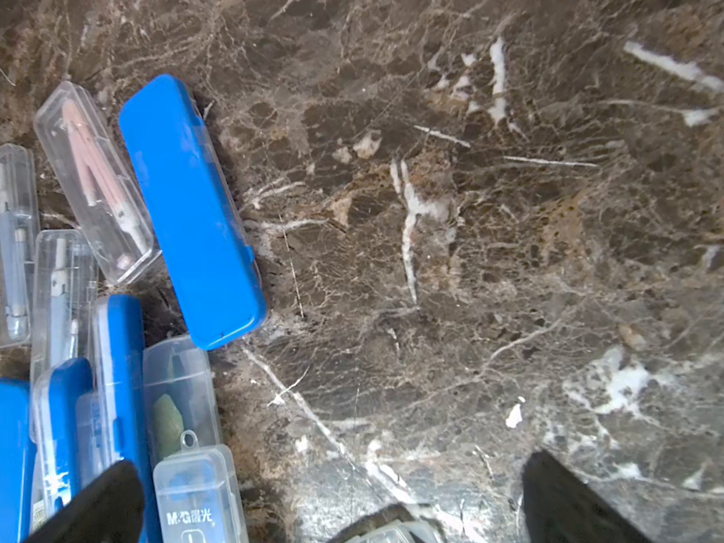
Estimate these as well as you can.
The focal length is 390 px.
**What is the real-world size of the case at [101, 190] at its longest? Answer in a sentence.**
The longest side of the case at [101, 190] is approximately 14 centimetres.

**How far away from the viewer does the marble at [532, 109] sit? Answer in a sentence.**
Looking through the camera, the marble at [532, 109] is about 19 centimetres away.

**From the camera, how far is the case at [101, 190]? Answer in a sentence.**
The distance from the camera to the case at [101, 190] is 26 centimetres.

